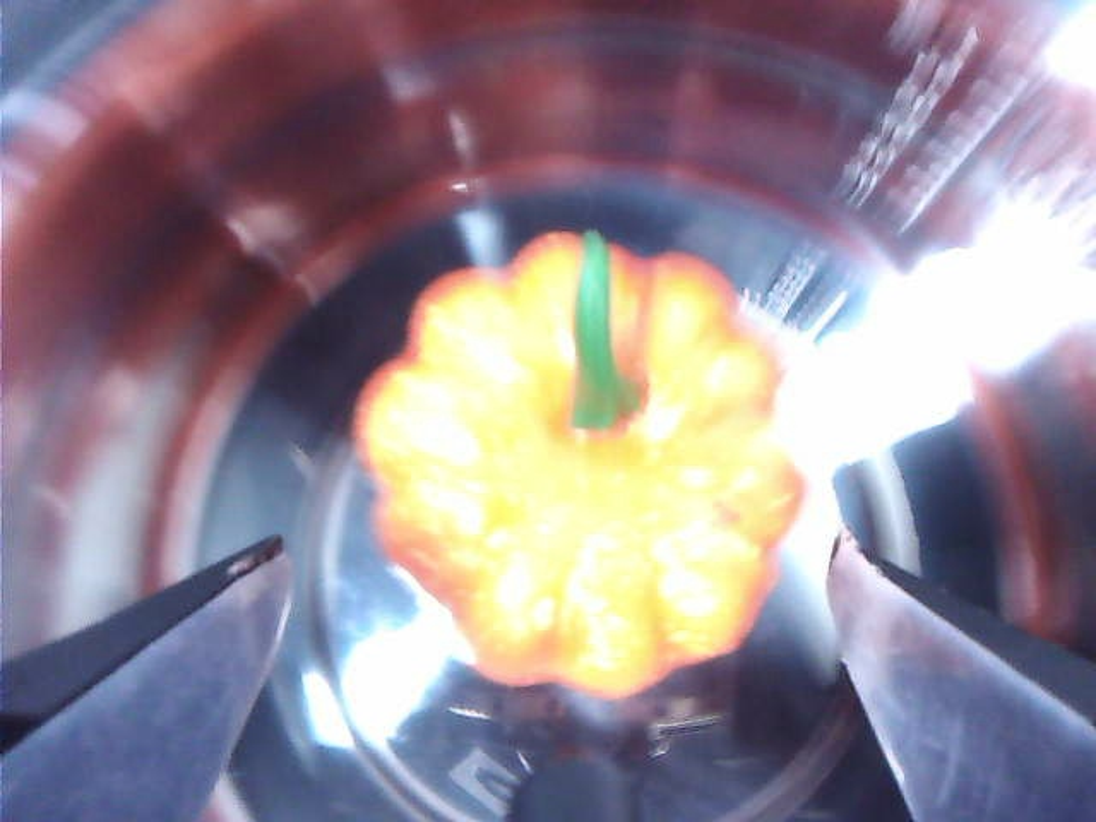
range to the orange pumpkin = 12.4 centimetres
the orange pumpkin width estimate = 7.0 centimetres
